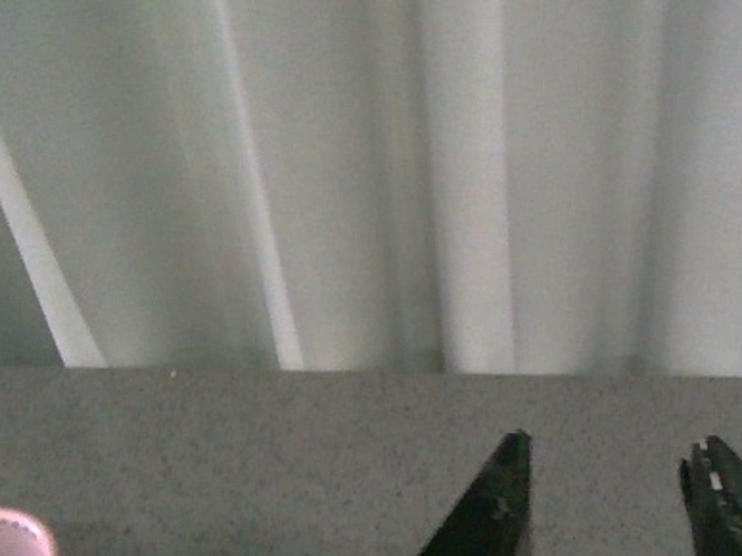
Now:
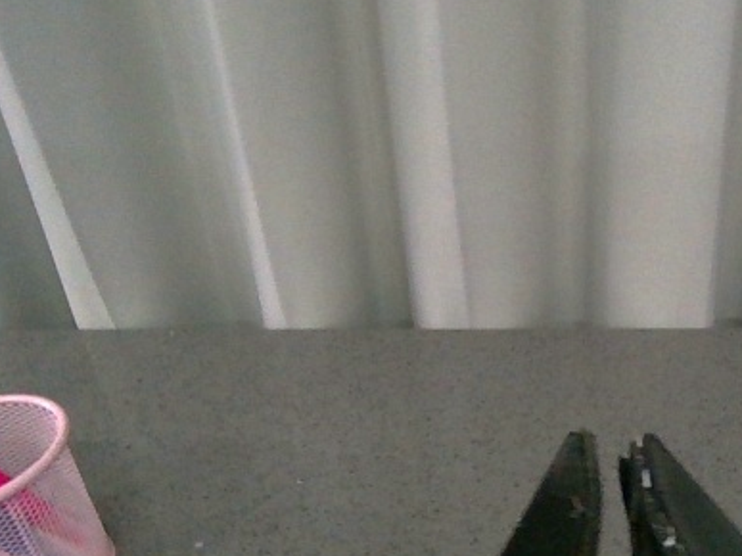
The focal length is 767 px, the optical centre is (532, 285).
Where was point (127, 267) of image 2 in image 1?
[120, 300]
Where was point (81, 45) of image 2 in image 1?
[64, 47]
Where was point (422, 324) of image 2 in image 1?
[460, 368]
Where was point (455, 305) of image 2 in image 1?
[498, 347]
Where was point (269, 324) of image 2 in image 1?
[284, 365]
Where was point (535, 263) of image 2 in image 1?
[590, 301]
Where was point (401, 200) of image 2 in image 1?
[440, 230]
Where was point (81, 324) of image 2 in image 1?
[67, 361]
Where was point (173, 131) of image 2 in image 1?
[173, 145]
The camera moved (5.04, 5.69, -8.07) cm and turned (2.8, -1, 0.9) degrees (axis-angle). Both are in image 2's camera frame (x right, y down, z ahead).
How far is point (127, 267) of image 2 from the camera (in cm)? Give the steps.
Same point in image 1: (120, 300)
Lens distortion: small
With the camera's turn undone = (120, 300) rotated by (-2.8, 1, -0.9) degrees = (137, 344)
Parallax in y = 344 - 267 = 77 px
Pixels from centre = 344 - 285 = 59 px
Depth = (focal length * move down - pixels from centre * move ahead) / parallax = (767 * 5.69 - 59 * (-8.07)) / 77 = (4364.23 - (-476.13)) / 77 = 4840.36 / 77 = 62.9 cm
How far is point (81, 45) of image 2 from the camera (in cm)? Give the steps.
Same point in image 1: (64, 47)
Lens distortion: small
With the camera's turn undone = (64, 47) rotated by (-2.8, 1, -0.9) degrees = (85, 97)
Parallax in y = 97 - 45 = 52 px
Pixels from centre = 97 - 285 = -188 px
Depth = (focal length * move down - pixels from centre * move ahead) / parallax = (767 * 5.69 - (-188) * (-8.07)) / 52 = (4364.23 - 1517.16) / 52 = 2847.07 / 52 = 54.8 cm
